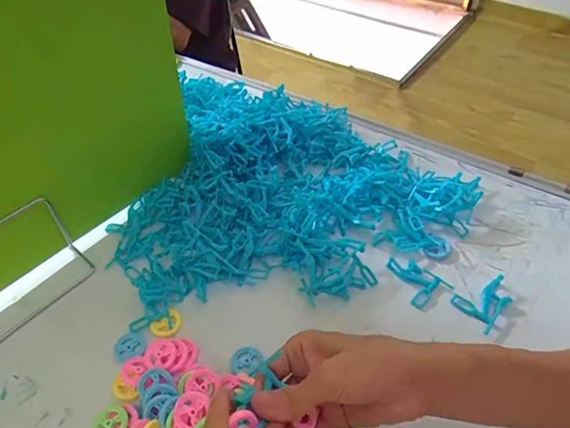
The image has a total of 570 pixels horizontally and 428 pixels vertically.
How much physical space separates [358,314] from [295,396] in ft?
0.539

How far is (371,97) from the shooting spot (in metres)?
1.539

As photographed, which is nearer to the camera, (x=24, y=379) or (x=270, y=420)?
(x=270, y=420)

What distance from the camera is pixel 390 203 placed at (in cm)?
50.0

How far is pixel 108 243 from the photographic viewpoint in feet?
1.585

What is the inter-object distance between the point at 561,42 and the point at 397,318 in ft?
5.707

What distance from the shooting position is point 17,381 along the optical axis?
14.73 inches

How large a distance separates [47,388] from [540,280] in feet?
1.571

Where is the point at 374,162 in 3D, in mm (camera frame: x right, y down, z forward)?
(112, -65, 561)

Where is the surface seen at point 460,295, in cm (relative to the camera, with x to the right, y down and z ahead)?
(17.0, 8.0, 43.6)

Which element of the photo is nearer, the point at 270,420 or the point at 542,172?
the point at 270,420

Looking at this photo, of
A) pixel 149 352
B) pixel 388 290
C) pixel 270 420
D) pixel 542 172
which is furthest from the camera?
pixel 542 172

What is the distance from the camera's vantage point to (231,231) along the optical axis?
1.569 feet

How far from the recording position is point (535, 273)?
1.494ft

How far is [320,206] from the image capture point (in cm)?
49.1

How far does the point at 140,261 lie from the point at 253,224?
0.433ft

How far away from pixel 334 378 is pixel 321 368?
1.0 cm

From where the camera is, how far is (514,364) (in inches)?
11.82

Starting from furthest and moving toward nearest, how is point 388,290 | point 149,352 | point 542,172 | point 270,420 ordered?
point 542,172
point 388,290
point 149,352
point 270,420

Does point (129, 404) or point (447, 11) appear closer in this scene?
point (129, 404)

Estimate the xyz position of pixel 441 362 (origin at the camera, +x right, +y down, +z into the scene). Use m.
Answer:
(0.099, 0.095, 0.284)

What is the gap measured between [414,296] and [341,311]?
0.075m

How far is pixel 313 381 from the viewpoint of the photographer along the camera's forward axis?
0.275 m
